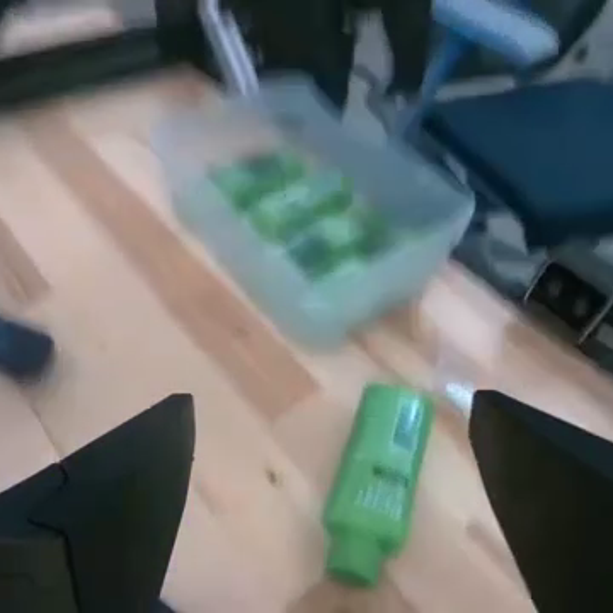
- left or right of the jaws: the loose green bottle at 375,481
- For alignment with the loose green bottle at 375,481, the direction of travel is right.
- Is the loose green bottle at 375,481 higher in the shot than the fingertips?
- Nope.
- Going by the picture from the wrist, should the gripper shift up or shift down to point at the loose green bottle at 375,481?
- In the wrist camera image, pointing straight at the loose green bottle at 375,481 requires the gripper to move down.
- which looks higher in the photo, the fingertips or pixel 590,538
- In the photo, the fingertips appear higher than pixel 590,538.
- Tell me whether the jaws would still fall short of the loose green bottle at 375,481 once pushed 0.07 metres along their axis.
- yep
